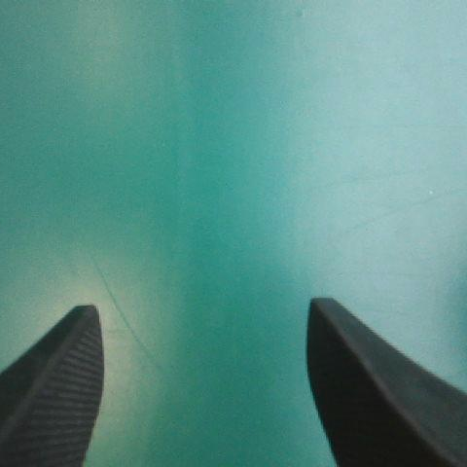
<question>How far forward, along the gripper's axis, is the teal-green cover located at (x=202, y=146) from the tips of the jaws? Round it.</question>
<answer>Estimated 18 centimeters.</answer>
